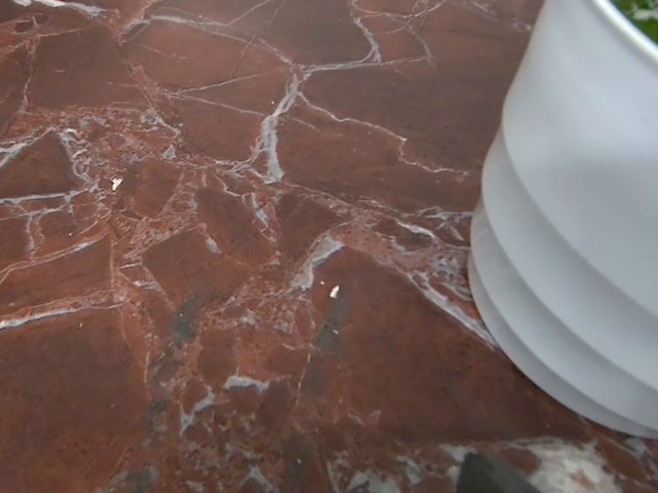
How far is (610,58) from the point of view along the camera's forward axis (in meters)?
0.12

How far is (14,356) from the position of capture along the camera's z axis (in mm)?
163

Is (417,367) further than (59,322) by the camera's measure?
Yes

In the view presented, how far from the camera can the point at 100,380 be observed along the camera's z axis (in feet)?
0.55

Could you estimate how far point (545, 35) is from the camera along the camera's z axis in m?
0.14

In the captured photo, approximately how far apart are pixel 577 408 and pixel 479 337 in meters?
0.03

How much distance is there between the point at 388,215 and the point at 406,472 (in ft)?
0.31

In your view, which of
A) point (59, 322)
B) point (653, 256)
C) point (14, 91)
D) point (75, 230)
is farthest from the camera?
point (14, 91)

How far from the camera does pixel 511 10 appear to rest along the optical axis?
346 millimetres

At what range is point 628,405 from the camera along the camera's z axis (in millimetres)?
175

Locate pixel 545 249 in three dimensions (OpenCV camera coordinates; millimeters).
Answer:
(55, -1, 157)

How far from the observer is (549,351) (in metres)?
0.18

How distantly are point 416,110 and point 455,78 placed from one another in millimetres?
36

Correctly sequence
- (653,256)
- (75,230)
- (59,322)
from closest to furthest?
(653,256)
(59,322)
(75,230)

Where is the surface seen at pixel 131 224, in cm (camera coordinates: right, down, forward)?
(-8.2, -0.8, 20.1)

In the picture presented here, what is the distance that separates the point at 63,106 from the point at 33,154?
0.107ft

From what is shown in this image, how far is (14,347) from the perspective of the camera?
0.538ft

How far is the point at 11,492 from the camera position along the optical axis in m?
0.14

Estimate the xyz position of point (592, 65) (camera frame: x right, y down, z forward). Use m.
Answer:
(0.055, -0.038, 0.126)

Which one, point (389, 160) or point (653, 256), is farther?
point (389, 160)

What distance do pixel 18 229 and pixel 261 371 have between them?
0.364 feet

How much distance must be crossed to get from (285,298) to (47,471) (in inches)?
3.79
